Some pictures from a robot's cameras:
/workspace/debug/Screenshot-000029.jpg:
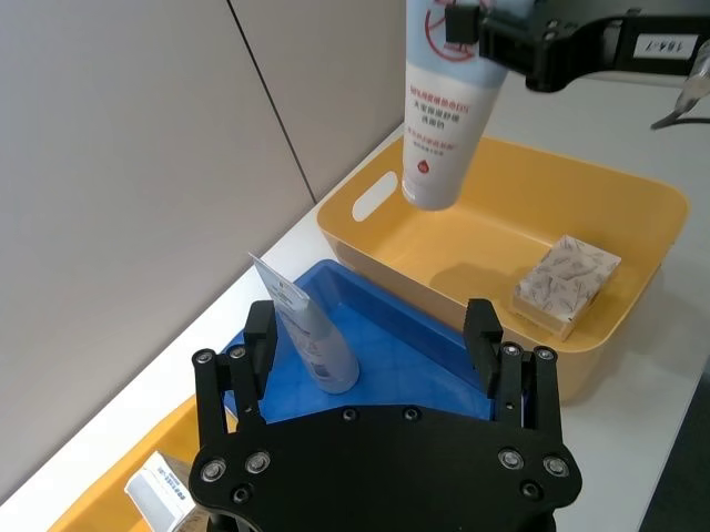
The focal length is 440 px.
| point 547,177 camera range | 460 millimetres. |
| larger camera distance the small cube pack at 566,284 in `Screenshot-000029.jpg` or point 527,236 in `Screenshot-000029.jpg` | Point 527,236 in `Screenshot-000029.jpg`. |
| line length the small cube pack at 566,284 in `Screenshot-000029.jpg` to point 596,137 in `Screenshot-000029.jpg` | 361 millimetres. |
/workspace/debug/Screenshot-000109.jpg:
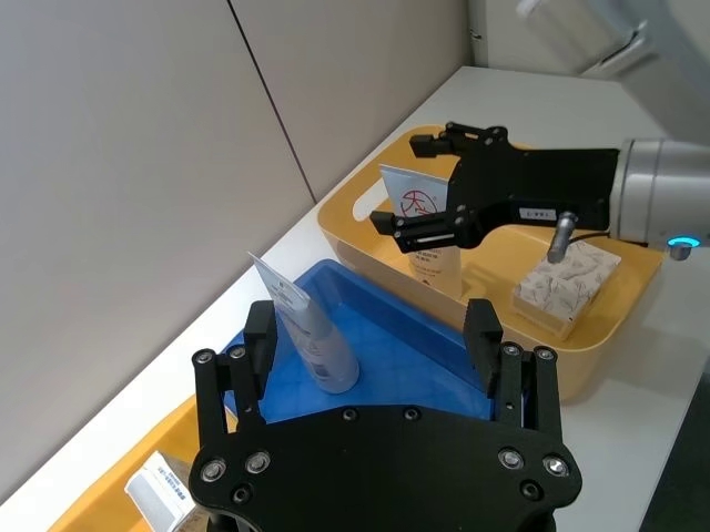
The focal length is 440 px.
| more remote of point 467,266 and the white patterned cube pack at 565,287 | Point 467,266. |
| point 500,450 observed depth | 106 millimetres. |
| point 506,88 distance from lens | 805 millimetres. |
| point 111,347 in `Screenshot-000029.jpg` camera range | 480 millimetres. |
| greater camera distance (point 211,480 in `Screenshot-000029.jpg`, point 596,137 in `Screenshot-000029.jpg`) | Point 596,137 in `Screenshot-000029.jpg`. |
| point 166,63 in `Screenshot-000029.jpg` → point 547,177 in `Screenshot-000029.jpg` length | 402 millimetres. |
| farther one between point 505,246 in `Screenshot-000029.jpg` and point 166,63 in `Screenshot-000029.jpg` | Point 505,246 in `Screenshot-000029.jpg`. |
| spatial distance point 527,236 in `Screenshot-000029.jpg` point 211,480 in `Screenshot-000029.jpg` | 505 millimetres. |
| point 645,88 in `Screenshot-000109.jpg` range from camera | 195 millimetres. |
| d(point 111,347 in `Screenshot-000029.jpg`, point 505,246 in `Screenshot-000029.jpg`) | 472 millimetres. |
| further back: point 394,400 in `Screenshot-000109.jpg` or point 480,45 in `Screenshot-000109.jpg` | Point 480,45 in `Screenshot-000109.jpg`. |
